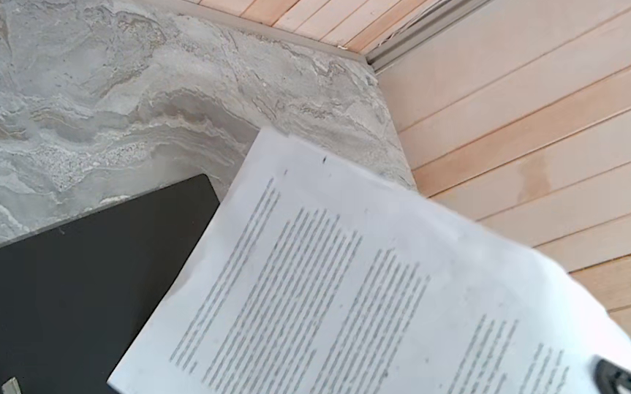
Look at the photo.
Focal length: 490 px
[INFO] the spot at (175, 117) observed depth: 47.2 centimetres.
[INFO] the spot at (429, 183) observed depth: 90.1 centimetres.
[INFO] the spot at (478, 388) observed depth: 31.6 centimetres.
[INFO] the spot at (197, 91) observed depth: 50.6 centimetres.
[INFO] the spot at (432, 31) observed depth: 84.8 centimetres.
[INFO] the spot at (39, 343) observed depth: 32.2 centimetres.
